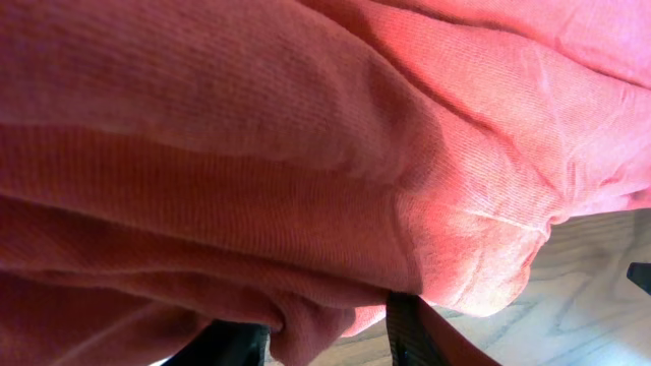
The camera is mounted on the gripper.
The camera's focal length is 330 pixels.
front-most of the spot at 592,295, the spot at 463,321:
the spot at 463,321
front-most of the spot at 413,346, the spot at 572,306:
the spot at 413,346
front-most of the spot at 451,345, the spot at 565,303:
the spot at 451,345
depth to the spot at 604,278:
291 mm
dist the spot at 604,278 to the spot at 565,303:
73 mm
